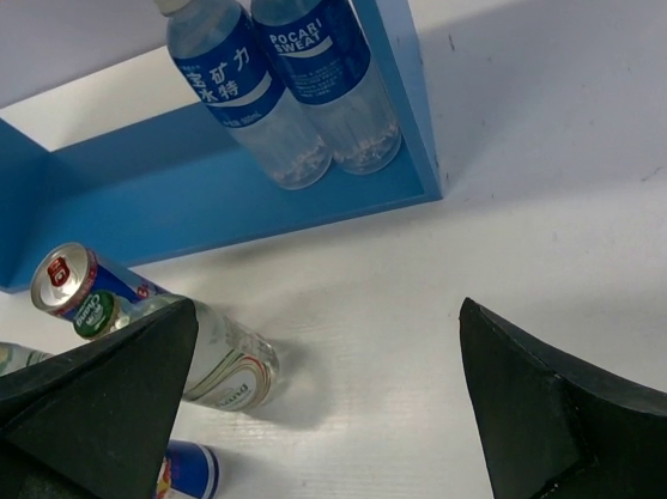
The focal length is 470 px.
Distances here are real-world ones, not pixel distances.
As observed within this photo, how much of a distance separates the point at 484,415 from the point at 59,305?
11.83 inches

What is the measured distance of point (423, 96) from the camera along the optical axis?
407 millimetres

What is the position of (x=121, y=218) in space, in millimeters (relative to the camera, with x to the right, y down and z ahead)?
(-233, -34, 521)

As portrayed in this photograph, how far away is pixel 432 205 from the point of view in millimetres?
394

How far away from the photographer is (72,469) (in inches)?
3.32

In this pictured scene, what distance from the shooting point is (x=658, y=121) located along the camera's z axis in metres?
0.35

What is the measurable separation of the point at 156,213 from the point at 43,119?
13.42 inches

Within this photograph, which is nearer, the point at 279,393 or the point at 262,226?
the point at 279,393

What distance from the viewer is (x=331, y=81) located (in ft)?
1.07

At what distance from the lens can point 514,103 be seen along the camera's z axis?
16.07 inches

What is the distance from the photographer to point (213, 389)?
0.31 m

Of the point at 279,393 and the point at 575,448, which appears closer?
the point at 575,448

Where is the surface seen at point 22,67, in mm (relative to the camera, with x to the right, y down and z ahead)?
(-460, -269, 700)

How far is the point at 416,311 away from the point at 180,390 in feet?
0.81

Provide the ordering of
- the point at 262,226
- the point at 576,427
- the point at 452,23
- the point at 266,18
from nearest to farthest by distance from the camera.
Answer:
the point at 576,427 → the point at 266,18 → the point at 262,226 → the point at 452,23

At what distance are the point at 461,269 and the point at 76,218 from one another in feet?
1.46

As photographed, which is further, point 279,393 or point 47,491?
point 279,393

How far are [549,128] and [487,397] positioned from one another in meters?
0.33

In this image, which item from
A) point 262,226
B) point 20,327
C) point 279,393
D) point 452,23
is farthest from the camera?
point 20,327

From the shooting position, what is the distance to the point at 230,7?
1.014ft

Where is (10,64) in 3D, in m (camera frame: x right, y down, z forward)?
(-0.473, -0.272, 0.694)

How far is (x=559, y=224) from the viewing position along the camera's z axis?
0.35 meters

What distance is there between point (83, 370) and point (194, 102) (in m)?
0.53
